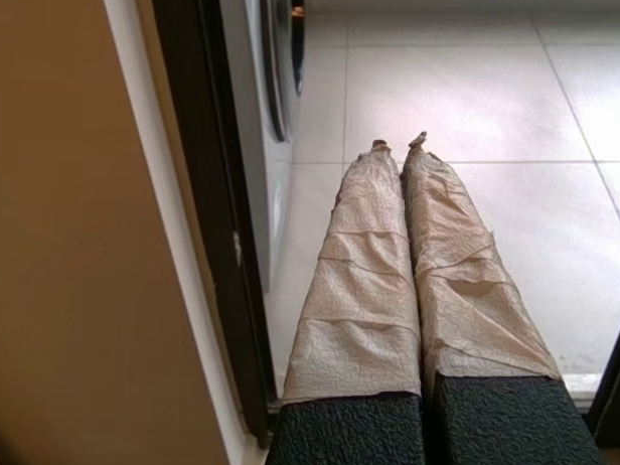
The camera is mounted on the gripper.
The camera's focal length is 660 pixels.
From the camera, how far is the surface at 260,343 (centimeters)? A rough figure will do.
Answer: roughly 85cm
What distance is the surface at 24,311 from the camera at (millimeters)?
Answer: roughly 663mm
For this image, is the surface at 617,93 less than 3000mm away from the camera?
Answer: yes
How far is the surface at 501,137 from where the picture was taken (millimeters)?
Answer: roughly 1616mm
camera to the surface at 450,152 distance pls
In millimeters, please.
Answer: roughly 1590mm
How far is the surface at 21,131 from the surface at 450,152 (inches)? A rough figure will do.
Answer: roughly 48in
